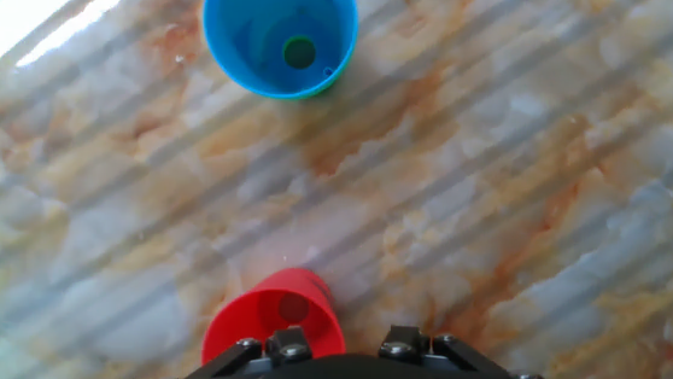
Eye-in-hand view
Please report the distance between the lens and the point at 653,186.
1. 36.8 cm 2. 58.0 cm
1
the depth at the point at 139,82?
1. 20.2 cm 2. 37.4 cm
2
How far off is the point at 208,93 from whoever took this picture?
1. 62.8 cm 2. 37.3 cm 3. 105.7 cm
2
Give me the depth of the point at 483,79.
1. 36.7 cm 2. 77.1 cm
1
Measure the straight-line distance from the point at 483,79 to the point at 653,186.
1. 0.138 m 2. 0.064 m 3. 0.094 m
1
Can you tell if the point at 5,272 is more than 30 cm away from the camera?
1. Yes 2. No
1
